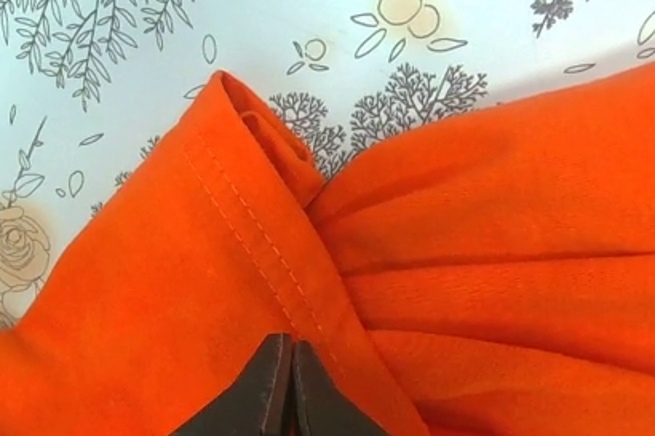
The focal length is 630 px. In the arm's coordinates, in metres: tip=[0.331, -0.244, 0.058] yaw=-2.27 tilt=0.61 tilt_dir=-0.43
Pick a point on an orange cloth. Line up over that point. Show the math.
Orange cloth: at (571, 273)
Going straight down, the gripper lands at: (316, 295)
Offset right in the picture ~ 0.065 m
Offset up in the picture ~ 0.018 m
Picture right, in the arm's axes = (cos(yaw), sin(yaw)) = (cos(-2.27), sin(-2.27)) = (-0.644, -0.765)
Picture up, in the arm's axes = (-sin(yaw), cos(yaw)) = (0.765, -0.644)
Move = offset right * picture right + offset up * picture up = 0.065 * (-0.644, -0.765) + 0.018 * (0.765, -0.644) = (-0.028, -0.061) m
Target = tip + move = (0.331, -0.244) + (-0.028, -0.061) = (0.303, -0.305) m
Distance to move = sqrt((-0.028)**2 + (-0.061)**2) = 0.067 m
Lined up before moving (within 0.02 m)? 0.067 >= 0.02, so no
